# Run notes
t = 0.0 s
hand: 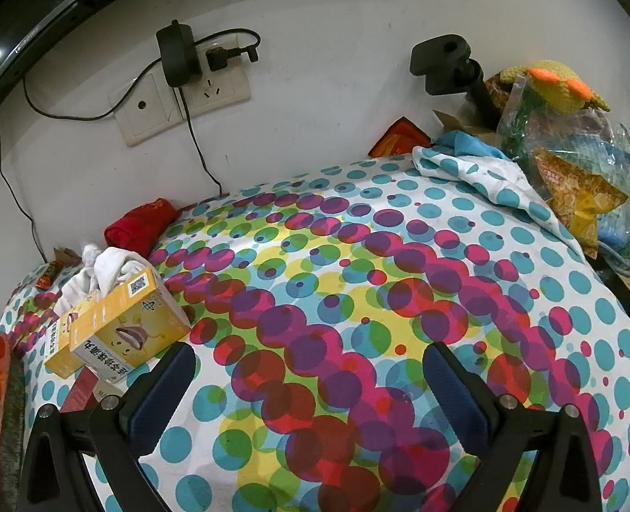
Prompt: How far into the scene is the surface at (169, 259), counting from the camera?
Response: Roughly 25.7 cm

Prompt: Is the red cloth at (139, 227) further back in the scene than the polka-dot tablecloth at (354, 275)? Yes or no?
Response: Yes

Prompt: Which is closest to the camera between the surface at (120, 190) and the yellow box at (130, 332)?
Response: The yellow box at (130, 332)

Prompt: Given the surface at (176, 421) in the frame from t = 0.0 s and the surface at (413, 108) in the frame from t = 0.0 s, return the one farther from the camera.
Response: The surface at (413, 108) in the frame from t = 0.0 s

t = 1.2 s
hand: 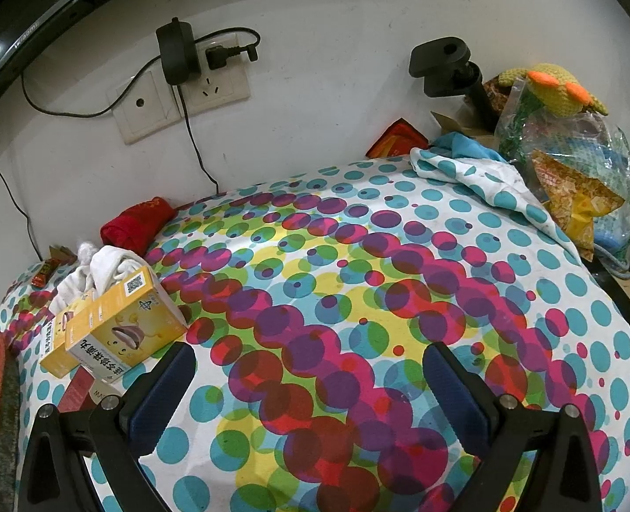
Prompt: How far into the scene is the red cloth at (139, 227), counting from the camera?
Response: Roughly 25.7 cm

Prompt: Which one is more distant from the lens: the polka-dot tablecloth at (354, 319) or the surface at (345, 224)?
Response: The surface at (345, 224)

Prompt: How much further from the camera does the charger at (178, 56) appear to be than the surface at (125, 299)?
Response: Roughly 4.0 cm

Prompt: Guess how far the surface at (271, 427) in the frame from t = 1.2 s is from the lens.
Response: Roughly 12.1 cm

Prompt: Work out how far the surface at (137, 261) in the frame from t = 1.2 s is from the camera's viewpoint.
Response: Roughly 18.6 cm

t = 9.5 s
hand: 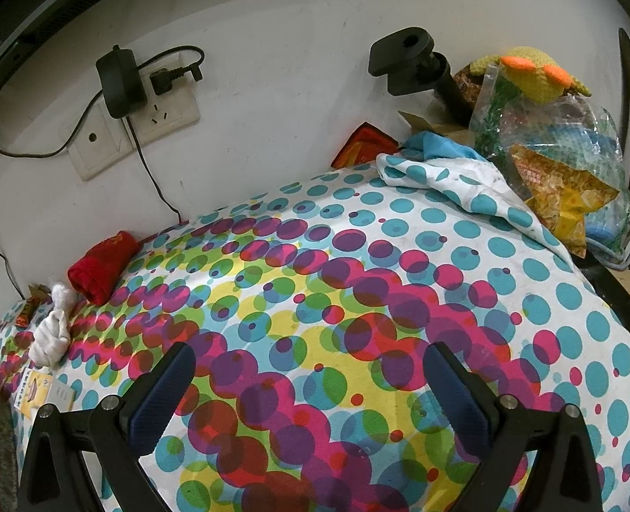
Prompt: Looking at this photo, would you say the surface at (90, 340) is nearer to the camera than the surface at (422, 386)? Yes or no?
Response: No

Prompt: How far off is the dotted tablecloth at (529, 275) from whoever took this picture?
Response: Roughly 15.2 cm

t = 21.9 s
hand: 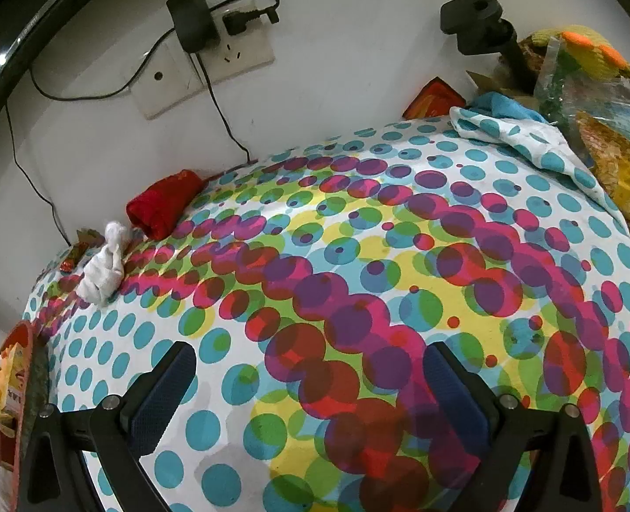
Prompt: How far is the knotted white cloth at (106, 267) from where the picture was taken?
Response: Roughly 21.2 cm

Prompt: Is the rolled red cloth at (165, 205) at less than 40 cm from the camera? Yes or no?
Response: Yes

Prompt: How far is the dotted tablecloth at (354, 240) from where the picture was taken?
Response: Roughly 18.2 cm

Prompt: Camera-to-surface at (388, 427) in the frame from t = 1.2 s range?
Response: Roughly 11.1 cm

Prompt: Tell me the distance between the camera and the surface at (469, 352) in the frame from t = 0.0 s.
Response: Roughly 13.0 cm

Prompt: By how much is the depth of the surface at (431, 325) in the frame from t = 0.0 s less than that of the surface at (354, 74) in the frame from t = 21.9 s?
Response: 11.0 cm

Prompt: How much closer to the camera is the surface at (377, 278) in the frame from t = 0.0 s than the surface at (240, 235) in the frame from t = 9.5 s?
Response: 7.7 cm

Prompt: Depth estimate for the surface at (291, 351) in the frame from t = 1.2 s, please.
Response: Roughly 15.6 cm

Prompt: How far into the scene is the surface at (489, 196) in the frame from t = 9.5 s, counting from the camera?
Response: Roughly 19.3 cm

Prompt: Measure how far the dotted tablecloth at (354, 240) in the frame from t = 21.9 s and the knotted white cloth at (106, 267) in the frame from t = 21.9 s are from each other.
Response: Roughly 23.8 cm

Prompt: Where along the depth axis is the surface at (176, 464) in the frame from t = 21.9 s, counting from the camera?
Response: Roughly 10.2 cm

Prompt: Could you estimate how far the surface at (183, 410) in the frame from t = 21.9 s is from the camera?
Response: Roughly 12.7 cm

